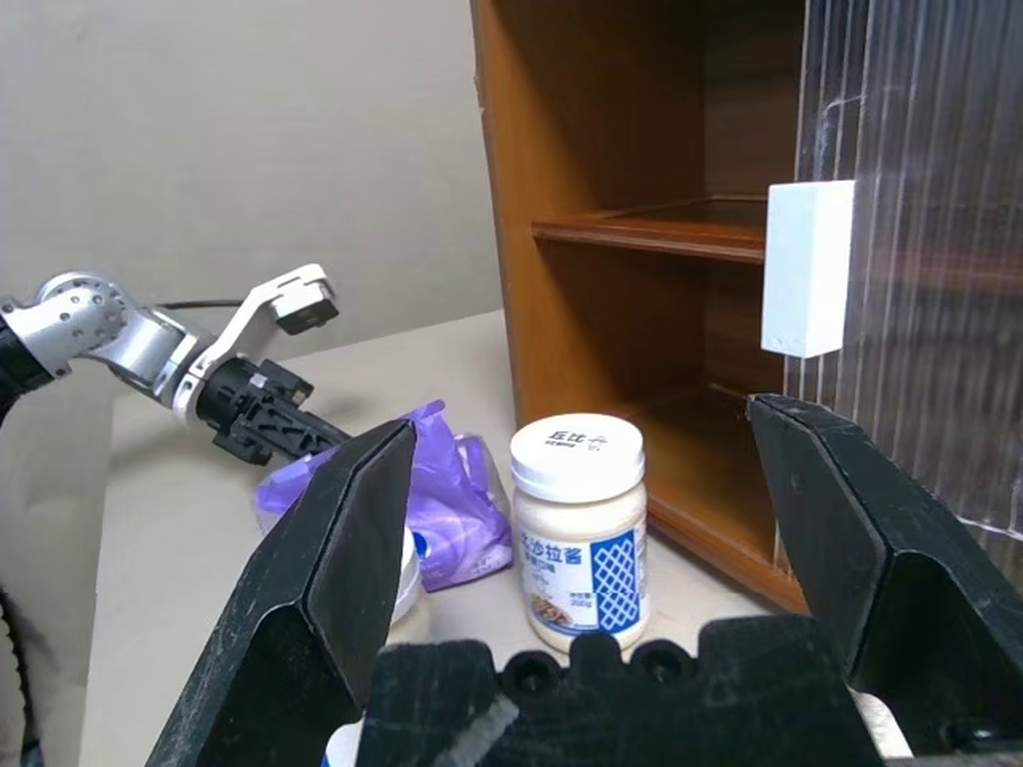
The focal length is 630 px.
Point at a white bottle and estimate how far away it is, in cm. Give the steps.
Location: (577, 462)
Edge pixels: (515, 534), (645, 530)
Apparent size = sqrt((645 - 515)**2 + (534 - 530)**2) = 130 px
Actual size ~ 5.3 cm
Depth = focal length * actual size / apparent size = 630 * 5.3 / 130 = 25.7 cm
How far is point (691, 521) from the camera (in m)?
0.310
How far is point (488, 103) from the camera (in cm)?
36.1
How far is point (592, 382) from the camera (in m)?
0.449
